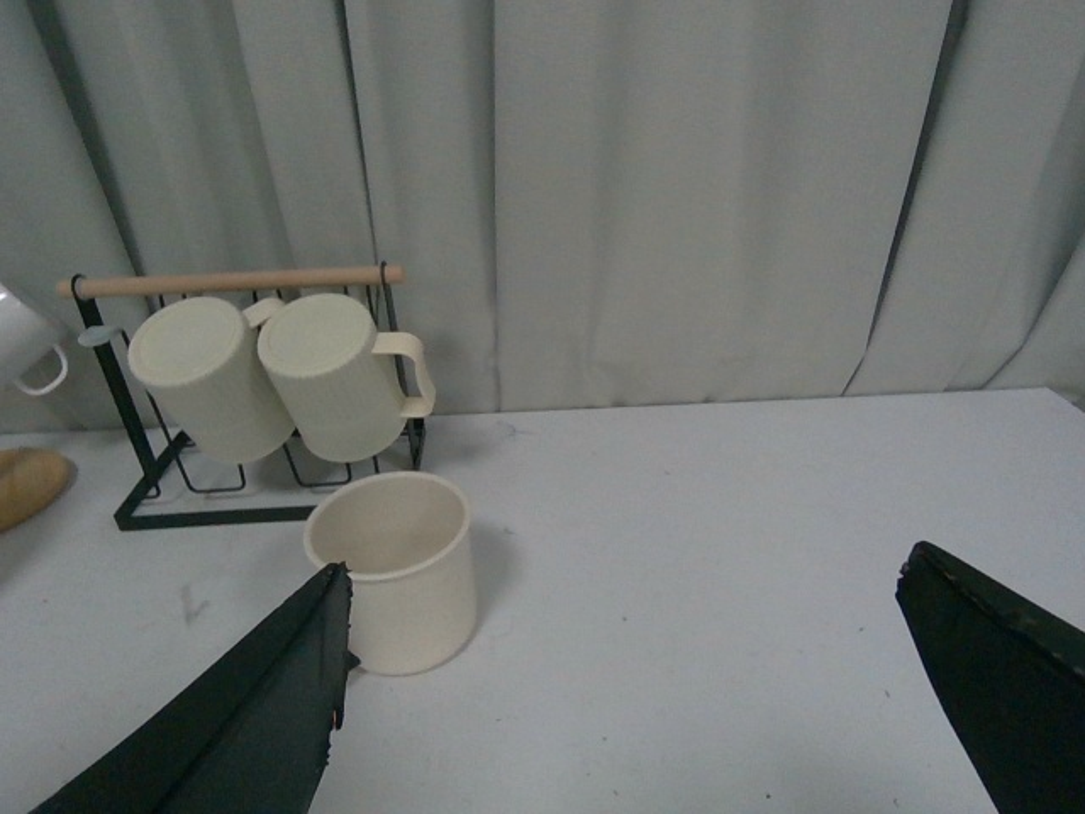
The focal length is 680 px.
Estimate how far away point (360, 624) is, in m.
0.37
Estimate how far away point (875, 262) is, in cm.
55.3
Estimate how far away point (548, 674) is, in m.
0.39
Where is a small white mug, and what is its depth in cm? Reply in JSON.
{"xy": [326, 356], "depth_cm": 41.8}
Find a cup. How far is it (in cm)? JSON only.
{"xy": [397, 524], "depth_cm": 43.9}
